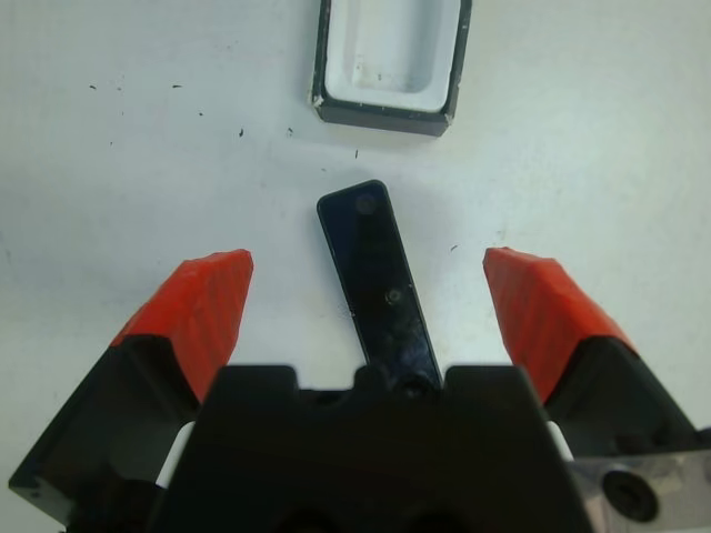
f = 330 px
[request] Less than 7 cm between the lens and pixel (508, 100)?
[reply] no
[request] At what distance from the camera does pixel (353, 43) appear, in centimeters?
[reply] 12.0
[request] Let me know the depth of pixel (128, 109). Give it in centimeters.
[reply] 13.1
[request] Which lies at the greater depth: pixel (557, 334) or pixel (284, 233)?
[reply] pixel (284, 233)
[request] Can you tell how far pixel (548, 334) is from the camera, in centimeters?
[reply] 8.4
